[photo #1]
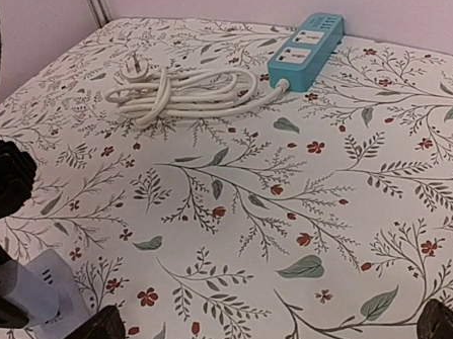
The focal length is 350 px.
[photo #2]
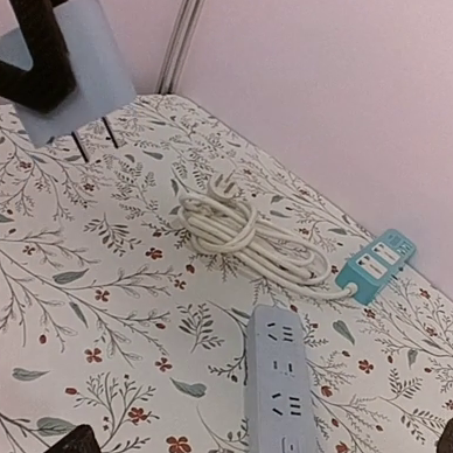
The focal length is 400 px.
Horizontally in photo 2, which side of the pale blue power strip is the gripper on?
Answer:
left
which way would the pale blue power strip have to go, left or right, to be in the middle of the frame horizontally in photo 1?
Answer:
left
